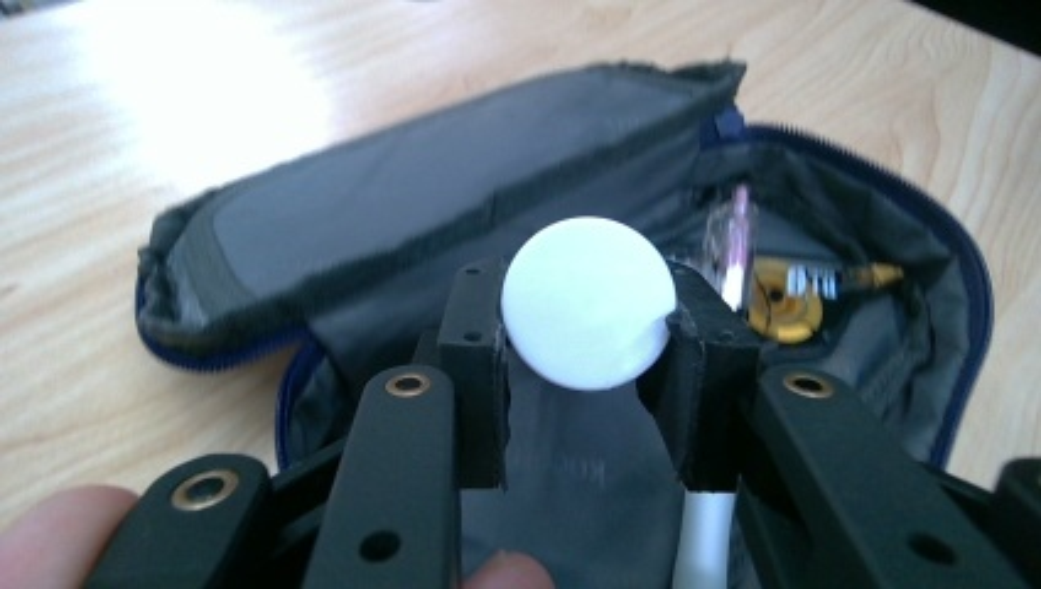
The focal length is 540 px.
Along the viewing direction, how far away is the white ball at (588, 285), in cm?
9 cm from the camera.

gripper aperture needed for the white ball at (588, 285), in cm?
Approximately 3 cm.

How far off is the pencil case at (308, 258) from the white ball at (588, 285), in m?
Roughly 0.09 m.

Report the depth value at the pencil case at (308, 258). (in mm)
It's 145 mm away.

